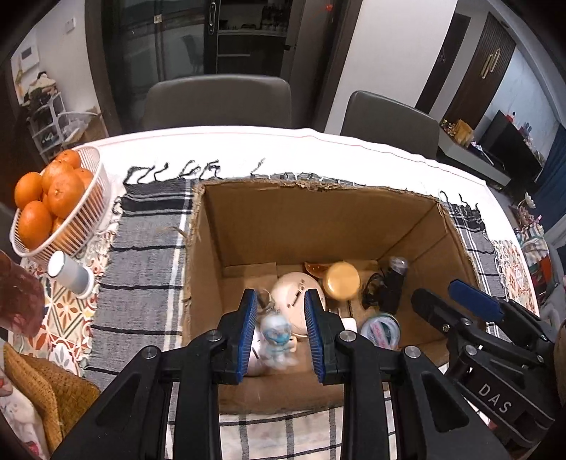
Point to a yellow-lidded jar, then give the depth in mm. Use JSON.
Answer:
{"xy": [342, 280], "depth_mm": 233}

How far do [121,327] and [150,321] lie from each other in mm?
46

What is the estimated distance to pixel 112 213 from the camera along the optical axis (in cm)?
29.3

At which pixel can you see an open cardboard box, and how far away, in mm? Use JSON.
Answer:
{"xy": [248, 226], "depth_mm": 198}

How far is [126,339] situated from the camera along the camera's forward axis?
20.4 cm

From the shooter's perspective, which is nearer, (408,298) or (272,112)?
(408,298)

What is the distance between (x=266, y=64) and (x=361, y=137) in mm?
1498

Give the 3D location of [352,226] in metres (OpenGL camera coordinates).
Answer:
(0.075, 0.014, -0.216)

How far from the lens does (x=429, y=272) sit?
0.203 m

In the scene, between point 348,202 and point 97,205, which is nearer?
point 348,202

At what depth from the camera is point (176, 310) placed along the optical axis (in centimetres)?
23.7

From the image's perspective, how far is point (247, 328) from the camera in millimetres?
91

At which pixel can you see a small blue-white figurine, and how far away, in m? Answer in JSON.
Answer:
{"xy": [278, 340], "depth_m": 0.188}

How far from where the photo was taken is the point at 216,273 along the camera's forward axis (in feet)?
0.680

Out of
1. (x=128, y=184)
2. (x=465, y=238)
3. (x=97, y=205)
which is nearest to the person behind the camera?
(x=97, y=205)

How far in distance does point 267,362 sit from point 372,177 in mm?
403

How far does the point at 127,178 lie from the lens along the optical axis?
0.335m

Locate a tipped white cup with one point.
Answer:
(69, 272)

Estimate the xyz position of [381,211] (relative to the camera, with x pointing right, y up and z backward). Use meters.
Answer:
(0.100, 0.028, -0.196)

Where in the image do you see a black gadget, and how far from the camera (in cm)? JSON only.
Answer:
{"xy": [387, 288], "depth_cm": 23.6}

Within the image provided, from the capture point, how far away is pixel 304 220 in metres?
0.199

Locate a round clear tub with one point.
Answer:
[382,329]

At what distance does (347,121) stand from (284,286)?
0.500 metres
